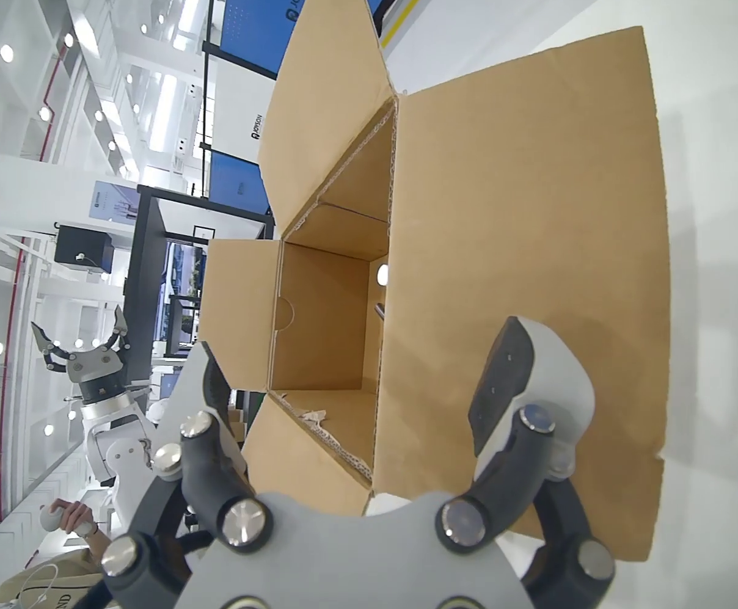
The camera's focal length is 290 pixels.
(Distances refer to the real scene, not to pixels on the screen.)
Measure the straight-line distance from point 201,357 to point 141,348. 96.2 cm
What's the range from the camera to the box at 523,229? 13.5 cm
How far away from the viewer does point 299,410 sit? 30.9 cm
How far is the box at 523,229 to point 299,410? 27.1 cm
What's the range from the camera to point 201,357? 10.3 cm
